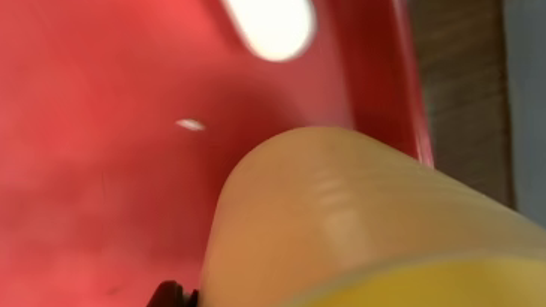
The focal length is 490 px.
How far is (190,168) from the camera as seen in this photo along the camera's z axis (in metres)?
0.143

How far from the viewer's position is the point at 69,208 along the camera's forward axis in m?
0.131

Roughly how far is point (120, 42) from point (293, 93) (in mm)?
54

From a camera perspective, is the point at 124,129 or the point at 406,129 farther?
the point at 406,129

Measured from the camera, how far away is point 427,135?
6.34 inches

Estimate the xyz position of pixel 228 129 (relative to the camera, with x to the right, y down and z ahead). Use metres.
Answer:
(-0.014, -0.007, 0.144)

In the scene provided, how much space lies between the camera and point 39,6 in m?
0.114

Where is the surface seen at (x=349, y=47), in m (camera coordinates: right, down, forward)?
(0.022, -0.032, 0.150)

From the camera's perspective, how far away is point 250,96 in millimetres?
144

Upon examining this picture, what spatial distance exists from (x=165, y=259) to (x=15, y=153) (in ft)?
0.180

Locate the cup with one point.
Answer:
(394, 268)

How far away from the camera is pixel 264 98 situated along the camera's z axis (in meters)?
0.146

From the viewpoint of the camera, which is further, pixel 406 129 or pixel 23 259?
pixel 406 129

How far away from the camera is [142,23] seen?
0.126 m

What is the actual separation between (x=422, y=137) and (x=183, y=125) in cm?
7.5

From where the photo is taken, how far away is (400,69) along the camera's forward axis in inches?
5.86

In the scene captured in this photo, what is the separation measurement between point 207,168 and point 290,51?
0.138 feet

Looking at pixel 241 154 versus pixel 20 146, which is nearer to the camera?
pixel 20 146
